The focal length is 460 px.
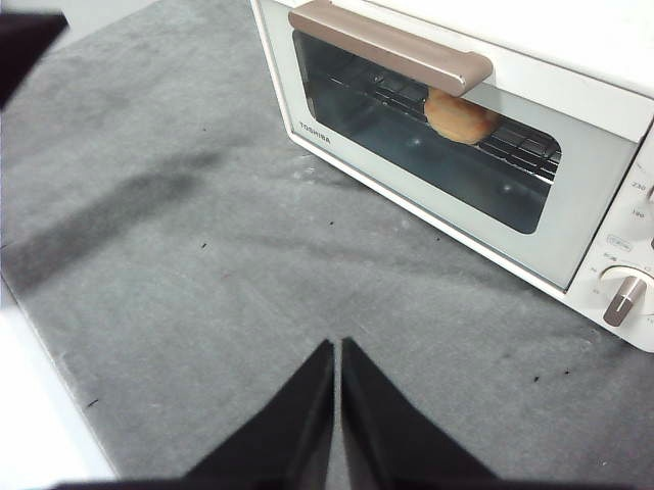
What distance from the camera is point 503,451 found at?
30.3 centimetres

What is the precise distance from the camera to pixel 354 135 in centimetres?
43.5

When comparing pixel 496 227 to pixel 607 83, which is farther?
pixel 496 227

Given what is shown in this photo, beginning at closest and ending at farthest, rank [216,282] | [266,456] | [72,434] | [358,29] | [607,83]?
[266,456], [607,83], [358,29], [72,434], [216,282]

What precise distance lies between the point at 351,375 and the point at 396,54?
21.1 centimetres

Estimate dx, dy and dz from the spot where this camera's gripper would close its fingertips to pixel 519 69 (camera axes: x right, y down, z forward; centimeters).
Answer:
(9.3, -11.8, 11.3)

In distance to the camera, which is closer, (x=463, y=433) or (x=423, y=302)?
(x=463, y=433)

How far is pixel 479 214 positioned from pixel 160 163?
356mm

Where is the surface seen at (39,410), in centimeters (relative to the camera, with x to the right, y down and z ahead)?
(-23.1, 13.1, 36.1)

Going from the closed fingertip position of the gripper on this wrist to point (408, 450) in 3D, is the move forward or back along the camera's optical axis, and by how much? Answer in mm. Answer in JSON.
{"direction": "back", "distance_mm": 51}

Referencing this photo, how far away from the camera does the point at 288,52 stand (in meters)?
0.386

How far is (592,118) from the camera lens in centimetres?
22.4

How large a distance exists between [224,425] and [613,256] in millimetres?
281

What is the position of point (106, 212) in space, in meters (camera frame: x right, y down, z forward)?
(-0.239, -0.032, 0.484)

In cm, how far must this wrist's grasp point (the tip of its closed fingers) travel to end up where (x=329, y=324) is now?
25.4

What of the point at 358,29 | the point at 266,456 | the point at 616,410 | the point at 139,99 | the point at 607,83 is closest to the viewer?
the point at 266,456

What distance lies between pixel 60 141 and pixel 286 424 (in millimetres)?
611

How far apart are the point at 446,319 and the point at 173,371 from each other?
220mm

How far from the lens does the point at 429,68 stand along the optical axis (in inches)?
9.59

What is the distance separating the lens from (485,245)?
0.362m

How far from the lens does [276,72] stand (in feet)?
1.356

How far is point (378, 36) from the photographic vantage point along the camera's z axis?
275 mm

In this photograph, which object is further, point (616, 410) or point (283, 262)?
point (283, 262)

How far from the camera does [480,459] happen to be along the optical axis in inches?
11.89

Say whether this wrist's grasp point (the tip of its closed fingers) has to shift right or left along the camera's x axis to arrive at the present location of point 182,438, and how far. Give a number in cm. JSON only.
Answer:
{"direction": "left", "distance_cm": 11.1}

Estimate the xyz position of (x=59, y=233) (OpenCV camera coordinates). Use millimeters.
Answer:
(-282, -11, 475)

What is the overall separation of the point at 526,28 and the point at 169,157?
16.10 inches
